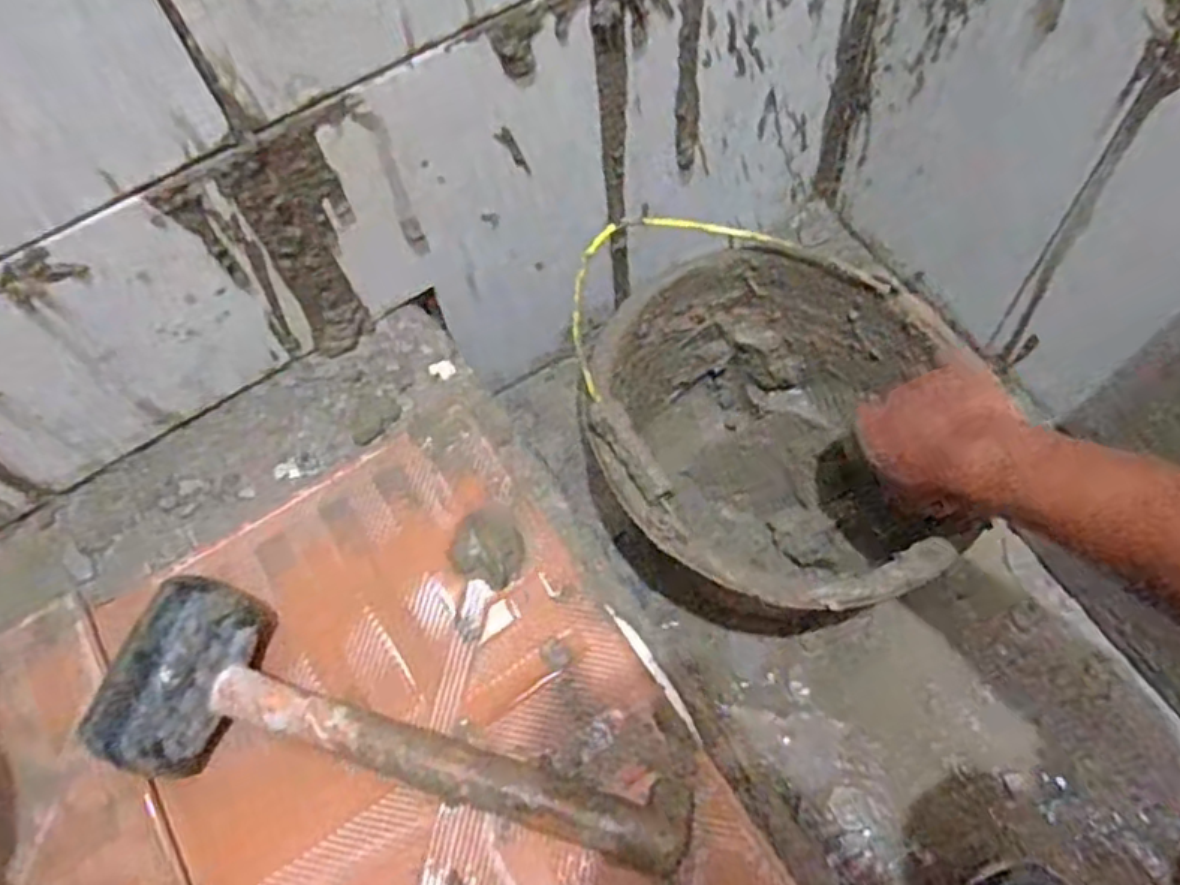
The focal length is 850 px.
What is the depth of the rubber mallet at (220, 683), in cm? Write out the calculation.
Edge pixels: (102, 678), (690, 792)
Actual size: about 30.1 cm
Size in the image = sqrt((690 - 102)^2 + (792 - 678)^2) = 599 px
Depth = focal length * actual size / size in the image = 850 * 30.1 / 599 = 42.7 cm
